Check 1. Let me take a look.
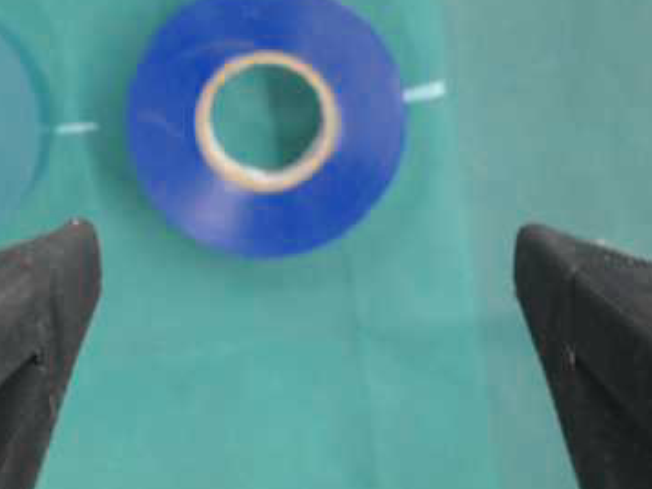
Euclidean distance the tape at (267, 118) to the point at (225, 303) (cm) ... 6
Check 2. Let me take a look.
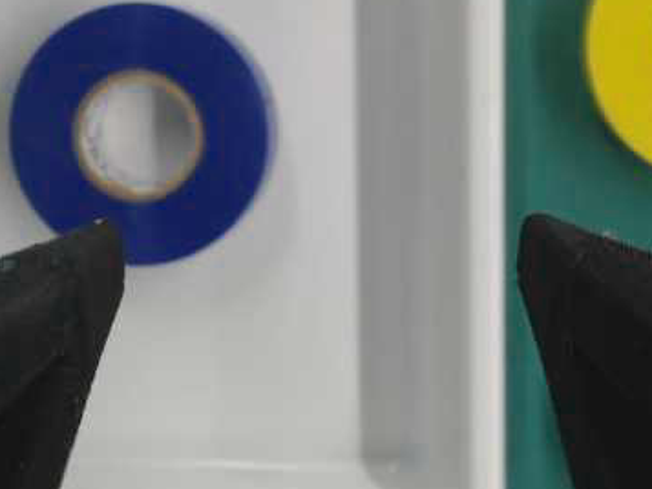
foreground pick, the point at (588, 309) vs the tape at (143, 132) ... point at (588, 309)
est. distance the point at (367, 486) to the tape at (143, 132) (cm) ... 12
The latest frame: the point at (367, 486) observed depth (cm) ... 35
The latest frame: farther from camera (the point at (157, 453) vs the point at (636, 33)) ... point at (157, 453)
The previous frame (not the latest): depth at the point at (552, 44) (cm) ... 34
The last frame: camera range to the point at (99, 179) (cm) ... 33
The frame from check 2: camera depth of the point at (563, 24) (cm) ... 33
